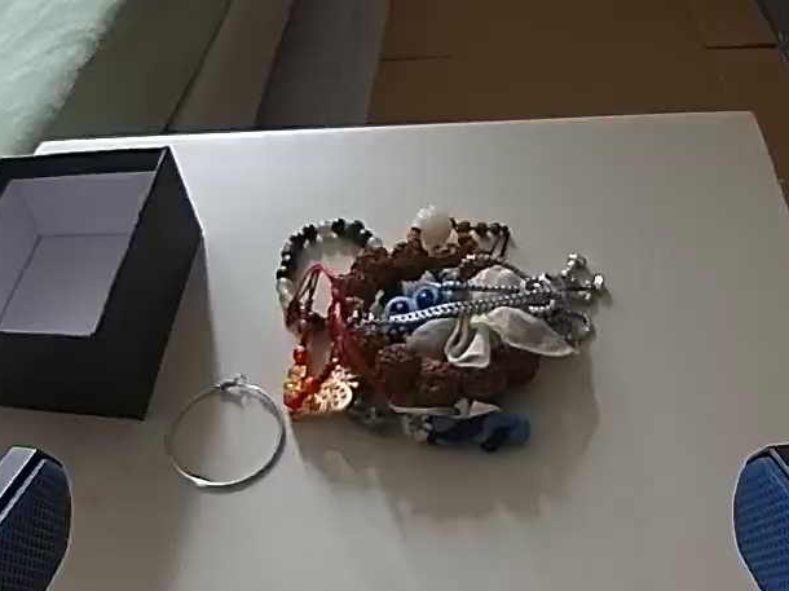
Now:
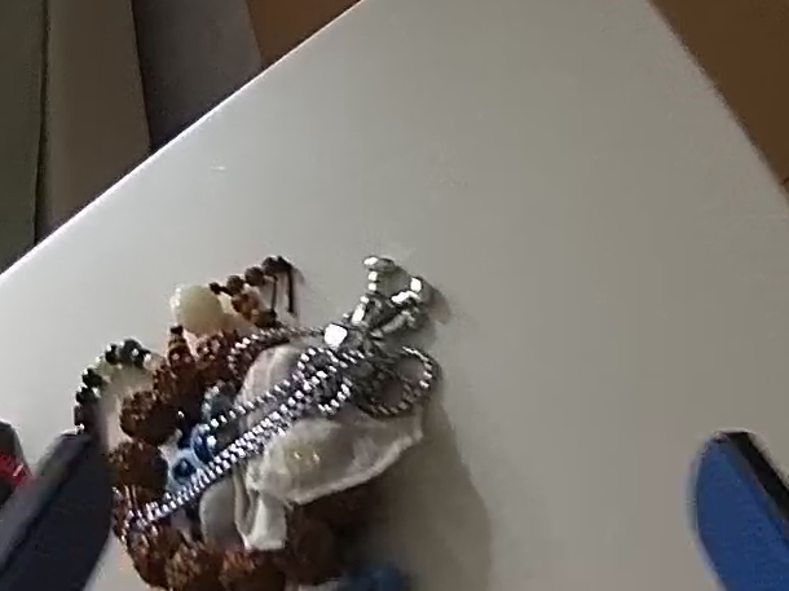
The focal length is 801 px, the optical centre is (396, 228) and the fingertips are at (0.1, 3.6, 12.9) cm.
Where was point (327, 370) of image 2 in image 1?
[538, 292]
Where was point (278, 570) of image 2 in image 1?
[462, 386]
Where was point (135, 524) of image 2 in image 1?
[355, 321]
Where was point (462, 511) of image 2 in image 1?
[582, 407]
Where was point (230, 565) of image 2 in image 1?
[431, 368]
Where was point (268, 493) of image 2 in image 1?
[493, 330]
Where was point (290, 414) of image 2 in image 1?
[509, 302]
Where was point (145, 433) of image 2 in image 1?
[374, 275]
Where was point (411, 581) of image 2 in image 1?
[531, 436]
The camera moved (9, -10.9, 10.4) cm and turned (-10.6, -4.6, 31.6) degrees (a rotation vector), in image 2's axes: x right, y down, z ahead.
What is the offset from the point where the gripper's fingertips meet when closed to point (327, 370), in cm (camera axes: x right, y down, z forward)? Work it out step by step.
In image 1: (538, 292)
Lens distortion: small
With the camera's turn undone = (538, 292) rotated by (10.6, 4.6, -31.6) degrees = (577, 46)
Disparity in y = 46 - 370 = -324 px
Pixels from centre = 46 - 228 = -182 px
Depth = (focal length * move down - pixels from centre * move ahead) / disparity = (801 * (-10.9) - (-182) * 10.4) / (-324) = (-8730.9 - (-1892.8)) / (-324) = -6838.1 / (-324) = 21.1 cm
Right of the camera = (x - centre x) * depth / focal length = (327 - 396) * 21.1 / 801 = -1.8 cm
Down from the camera = (y - centre y) * depth / focal length = (370 - 228) * 21.1 / 801 = 3.7 cm
Offset = (right, down, depth) - fingertips = (-1.8, 3.7, 21.1) - (0.1, 3.6, 12.9) = (-1.9, 0.1, 8.2) cm
Between the fingers? no
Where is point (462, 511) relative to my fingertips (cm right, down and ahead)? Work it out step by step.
In image 1: (582, 407)
Lens distortion: small
With the camera's turn undone = (582, 407) rotated by (10.6, 4.6, -31.6) degrees = (673, 124)
Disparity in y = 124 - 511 = -387 px
Pixels from centre = 124 - 228 = -104 px
Depth = (focal length * move down - pixels from centre * move ahead) / disparity = (801 * (-10.9) - (-104) * 10.4) / (-387) = (-8730.9 - (-1081.6)) / (-387) = -7649.3 / (-387) = 19.8 cm
Right of the camera: about 1.7 cm
Down from the camera: about 7.3 cm
Offset = (right, down, depth) - fingertips = (1.7, 7.3, 19.8) - (0.1, 3.6, 12.9) = (1.6, 3.7, 6.9) cm
Between the fingers? no
